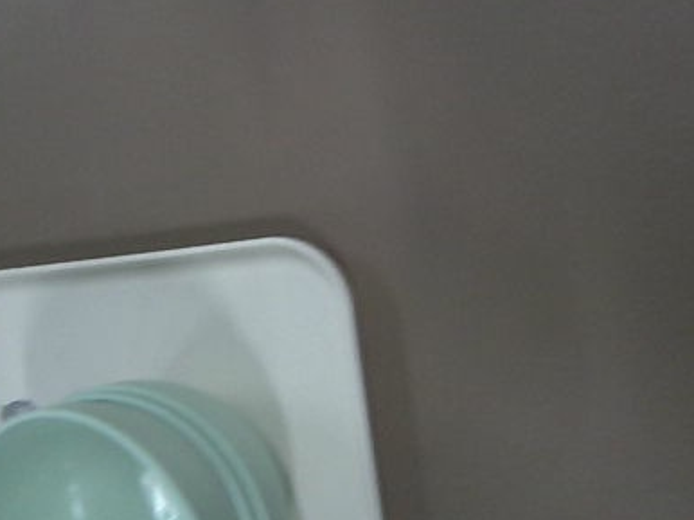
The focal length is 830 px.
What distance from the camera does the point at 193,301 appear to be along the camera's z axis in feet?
1.278

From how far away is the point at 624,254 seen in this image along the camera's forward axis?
0.315 metres

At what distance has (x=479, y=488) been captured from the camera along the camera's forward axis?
0.354 metres

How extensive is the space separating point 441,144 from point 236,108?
3.75 inches

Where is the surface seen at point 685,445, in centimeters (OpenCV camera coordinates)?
(12.8, 7.0, 31.9)

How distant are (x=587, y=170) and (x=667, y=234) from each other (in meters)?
0.038

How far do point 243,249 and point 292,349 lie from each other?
50 mm

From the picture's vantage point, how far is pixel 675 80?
0.297 metres

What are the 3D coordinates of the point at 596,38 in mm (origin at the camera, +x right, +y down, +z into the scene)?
(93, -82, 304)

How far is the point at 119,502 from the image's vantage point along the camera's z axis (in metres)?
0.375

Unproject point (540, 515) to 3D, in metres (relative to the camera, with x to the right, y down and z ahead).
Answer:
(0.079, 0.104, 0.346)

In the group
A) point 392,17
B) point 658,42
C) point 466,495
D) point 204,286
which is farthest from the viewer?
point 204,286

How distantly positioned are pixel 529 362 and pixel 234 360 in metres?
0.135

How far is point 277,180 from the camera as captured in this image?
1.194 ft

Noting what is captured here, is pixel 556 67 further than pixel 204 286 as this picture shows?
No

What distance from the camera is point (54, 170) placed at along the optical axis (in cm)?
41.0

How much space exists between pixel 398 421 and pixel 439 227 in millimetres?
87

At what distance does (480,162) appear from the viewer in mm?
329

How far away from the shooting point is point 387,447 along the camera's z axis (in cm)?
36.6

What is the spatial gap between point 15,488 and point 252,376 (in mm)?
109

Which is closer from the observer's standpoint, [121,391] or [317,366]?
[121,391]

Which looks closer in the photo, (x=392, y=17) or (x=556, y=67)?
(x=556, y=67)

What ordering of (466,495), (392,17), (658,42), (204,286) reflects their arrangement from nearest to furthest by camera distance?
(658,42)
(392,17)
(466,495)
(204,286)
